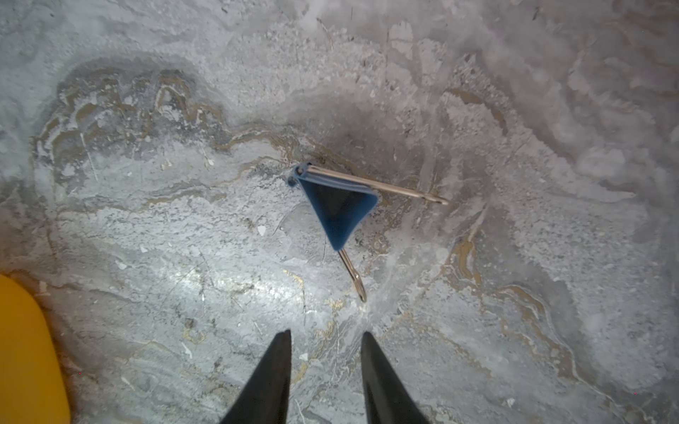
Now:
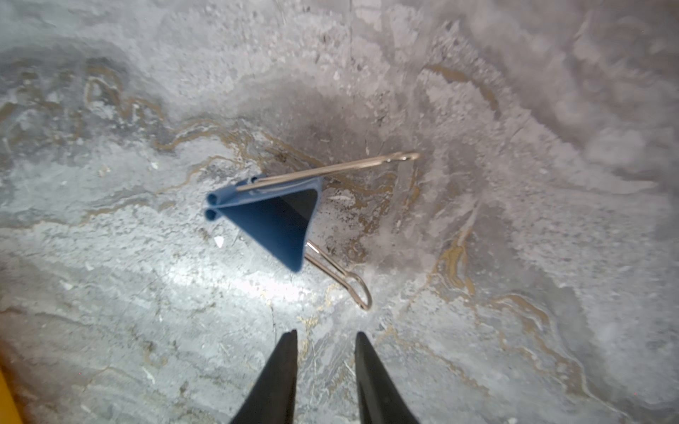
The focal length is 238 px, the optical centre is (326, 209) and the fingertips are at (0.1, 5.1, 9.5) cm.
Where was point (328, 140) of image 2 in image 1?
[362, 147]
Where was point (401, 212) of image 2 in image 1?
[421, 210]
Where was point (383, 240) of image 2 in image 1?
[404, 234]
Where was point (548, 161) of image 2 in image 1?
[546, 172]
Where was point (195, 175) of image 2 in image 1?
[246, 172]
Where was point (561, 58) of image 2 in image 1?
[558, 88]
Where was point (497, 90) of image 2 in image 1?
[505, 112]
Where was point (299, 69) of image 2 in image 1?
[342, 87]
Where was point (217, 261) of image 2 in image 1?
[258, 248]
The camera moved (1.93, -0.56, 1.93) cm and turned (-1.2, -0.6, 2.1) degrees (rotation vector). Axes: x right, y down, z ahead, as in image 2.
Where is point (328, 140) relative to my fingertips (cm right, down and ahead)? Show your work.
Same point in image 1: (362, 147)
Lens distortion: small
Without the rotation = (362, 147) rotated by (1.2, 0.6, -2.1) degrees = (362, 140)
Shift in x = 362 - 328 = 34 px
Pixels from centre = 362 - 326 = 36 px
Depth = (focal length · move right - pixels from centre · move ahead) / shift = (238 · 1.93 - 36 · 1.93) / 34 = (459.34 - 69.48) / 34 = 389.86 / 34 = 11.5 cm
Right of the camera ≈ 0.1 cm
Down from the camera ≈ -3.1 cm
Offset = (right, down, depth) - fingertips = (0.1, -3.1, 11.5) - (0.1, 5.1, 9.5) = (0.0, -8.2, 2.0) cm
Between the fingers? no
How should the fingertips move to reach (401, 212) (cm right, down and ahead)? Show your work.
Same point in image 1: (421, 210)
Lens distortion: small
Without the rotation = (421, 210) rotated by (1.2, 0.6, -2.1) degrees = (424, 201)
Shift in x = 424 - 401 = 23 px
Pixels from centre = 424 - 326 = 98 px
Depth = (focal length · move right - pixels from centre · move ahead) / shift = (238 · 1.93 - 98 · 1.93) / 23 = (459.34 - 189.14) / 23 = 270.2 / 23 = 11.7 cm
Right of the camera = (x - centre x) · depth / focal length = (401 - 326) · 11.7 / 238 = 3.7 cm
Down from the camera = (y - centre y) · depth / focal length = (212 - 209) · 11.7 / 238 = 0.1 cm
Offset = (right, down, depth) - fingertips = (3.7, 0.1, 11.7) - (0.1, 5.1, 9.5) = (3.6, -5.0, 2.2) cm
Between the fingers? no
